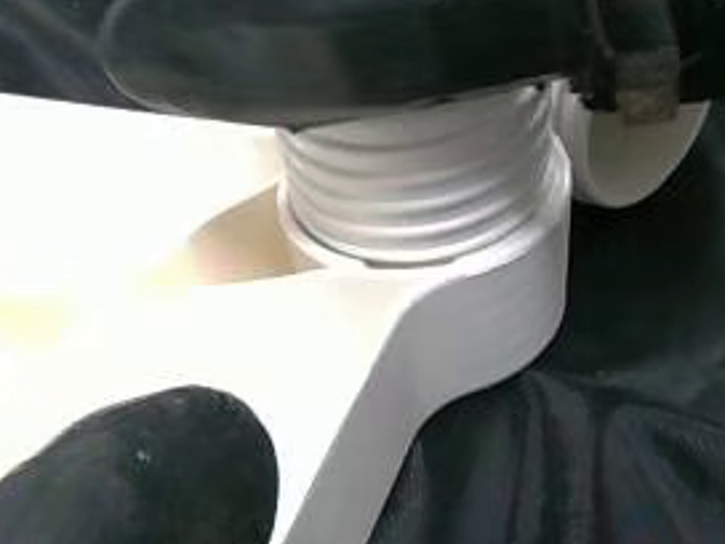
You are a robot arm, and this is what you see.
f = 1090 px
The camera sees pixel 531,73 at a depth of 6.1 inches.
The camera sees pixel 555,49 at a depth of 5.9 inches.
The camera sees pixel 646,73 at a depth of 6.2 inches.
